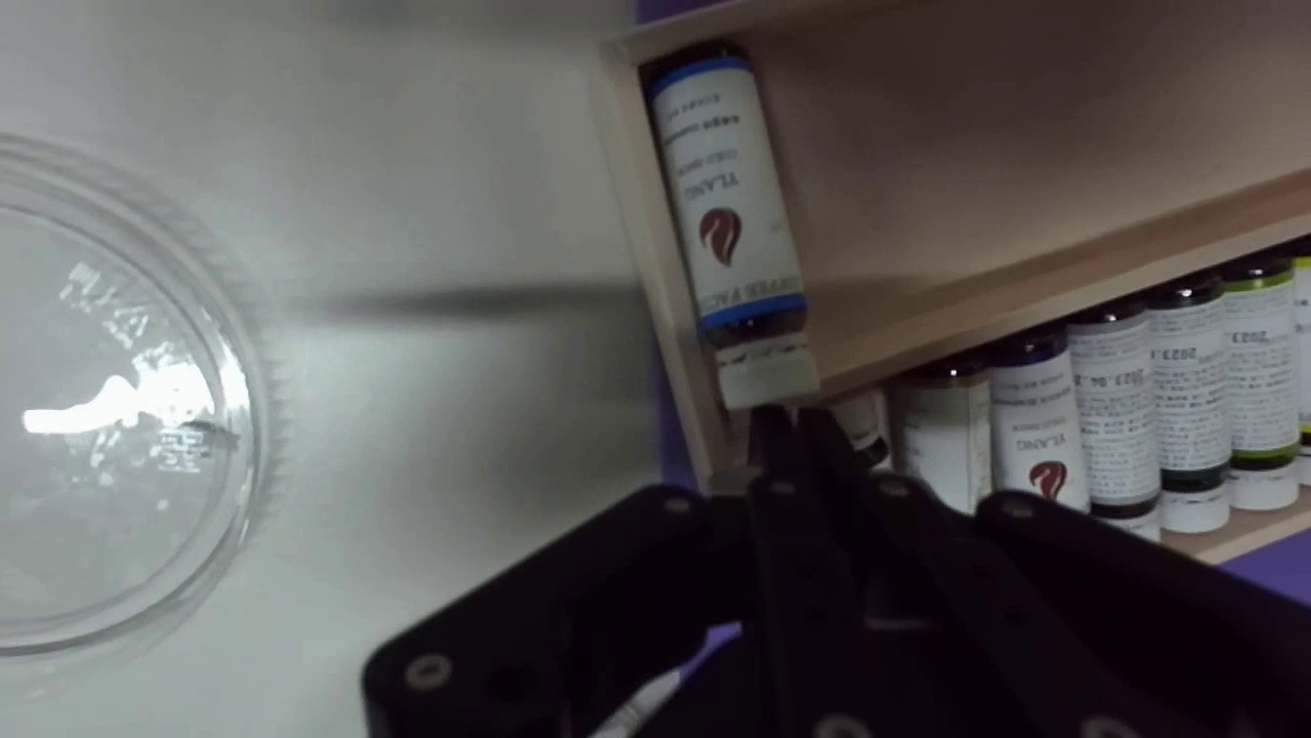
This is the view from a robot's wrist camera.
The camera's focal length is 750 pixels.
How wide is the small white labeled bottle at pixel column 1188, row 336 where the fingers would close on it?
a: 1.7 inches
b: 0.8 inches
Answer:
b
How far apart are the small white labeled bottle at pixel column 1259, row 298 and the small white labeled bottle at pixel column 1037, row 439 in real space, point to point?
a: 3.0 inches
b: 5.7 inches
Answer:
a
